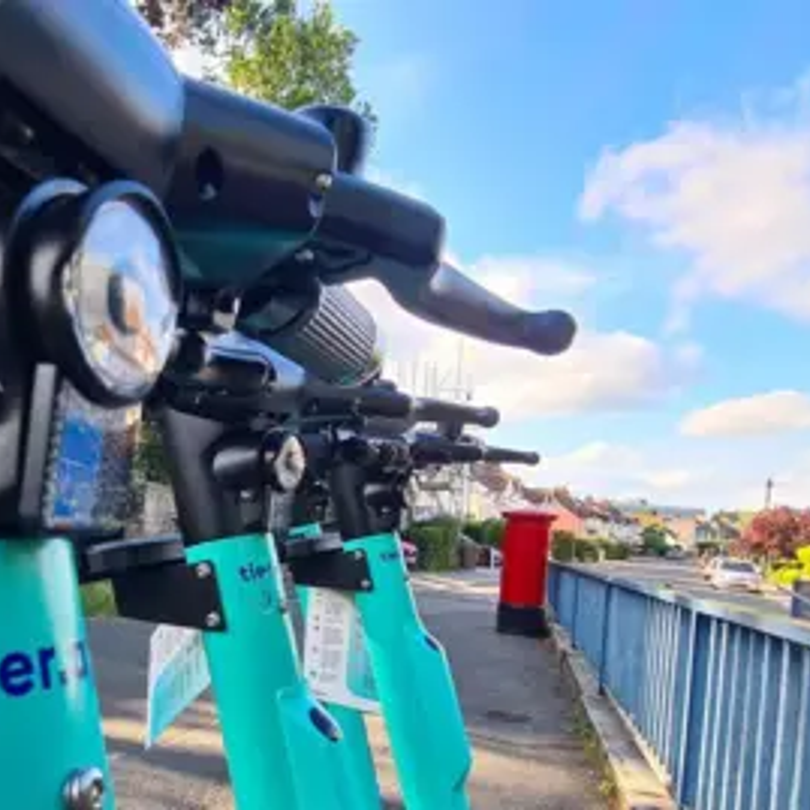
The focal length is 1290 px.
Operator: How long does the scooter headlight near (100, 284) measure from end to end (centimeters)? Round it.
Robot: I make the scooter headlight near (100, 284) about 6 centimeters.
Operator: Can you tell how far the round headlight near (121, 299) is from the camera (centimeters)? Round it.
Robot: Close to 37 centimeters.
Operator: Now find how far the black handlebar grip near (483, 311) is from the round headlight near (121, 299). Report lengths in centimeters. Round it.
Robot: I'd say 31 centimeters.
